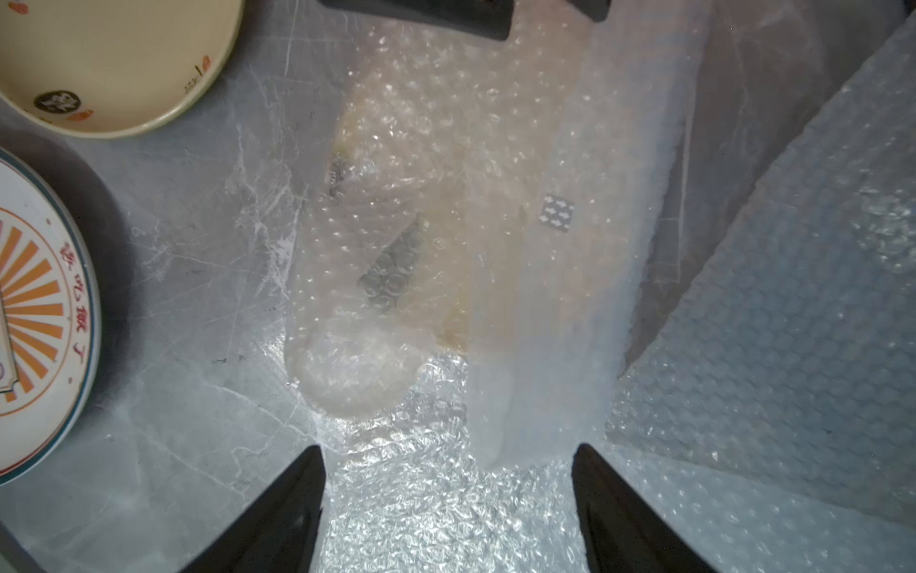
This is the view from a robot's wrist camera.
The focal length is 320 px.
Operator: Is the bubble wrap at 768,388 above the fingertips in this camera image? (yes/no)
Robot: Yes
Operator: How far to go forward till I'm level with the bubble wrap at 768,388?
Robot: 0.074 meters
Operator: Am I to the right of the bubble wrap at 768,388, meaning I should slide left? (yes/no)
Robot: No
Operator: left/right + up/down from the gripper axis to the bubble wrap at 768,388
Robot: Right by 0.177 meters; down by 0.042 meters
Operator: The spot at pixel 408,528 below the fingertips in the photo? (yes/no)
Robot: Yes
